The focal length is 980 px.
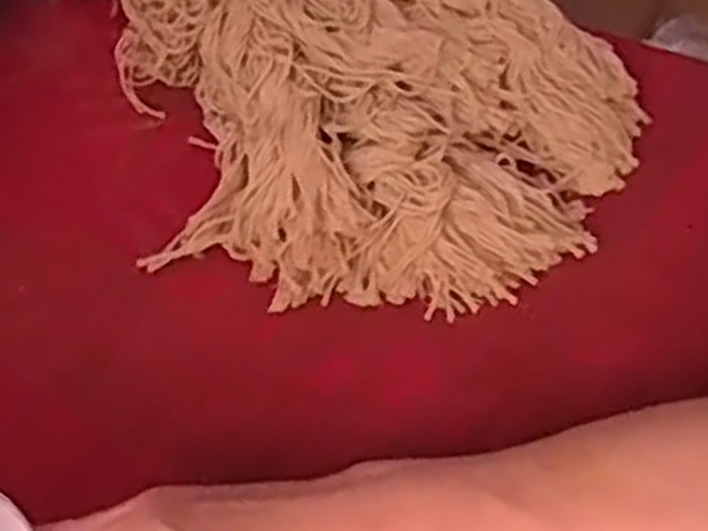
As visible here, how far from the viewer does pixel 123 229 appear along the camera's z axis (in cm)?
52.5

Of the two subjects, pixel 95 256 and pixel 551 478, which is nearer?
pixel 551 478

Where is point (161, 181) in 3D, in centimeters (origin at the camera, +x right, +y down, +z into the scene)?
(-11.0, -4.8, 55.0)

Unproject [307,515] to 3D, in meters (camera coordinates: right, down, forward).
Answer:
(-0.016, 0.085, 0.337)

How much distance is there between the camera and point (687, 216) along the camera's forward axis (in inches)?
20.36

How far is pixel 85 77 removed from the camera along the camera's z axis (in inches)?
23.82

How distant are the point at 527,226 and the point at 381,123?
0.091 meters

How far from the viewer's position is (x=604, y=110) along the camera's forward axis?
1.789ft

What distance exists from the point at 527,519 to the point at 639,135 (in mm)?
278

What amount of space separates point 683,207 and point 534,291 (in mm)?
103

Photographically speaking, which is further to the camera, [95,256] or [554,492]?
[95,256]

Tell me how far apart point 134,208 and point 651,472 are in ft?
1.011

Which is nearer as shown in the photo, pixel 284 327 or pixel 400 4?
pixel 284 327

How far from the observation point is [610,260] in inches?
19.38

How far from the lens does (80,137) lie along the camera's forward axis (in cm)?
57.4

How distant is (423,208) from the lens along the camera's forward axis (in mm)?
491

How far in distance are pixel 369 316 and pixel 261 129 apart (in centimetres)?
11.6

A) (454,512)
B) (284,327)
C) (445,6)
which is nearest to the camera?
(454,512)

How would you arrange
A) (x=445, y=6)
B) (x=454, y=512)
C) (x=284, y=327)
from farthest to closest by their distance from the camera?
(x=445, y=6)
(x=284, y=327)
(x=454, y=512)

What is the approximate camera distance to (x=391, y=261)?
49.1cm

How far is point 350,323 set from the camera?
0.476 metres

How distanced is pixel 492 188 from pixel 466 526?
20.6 cm

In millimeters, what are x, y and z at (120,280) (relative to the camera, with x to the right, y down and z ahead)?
(-120, 8, 500)
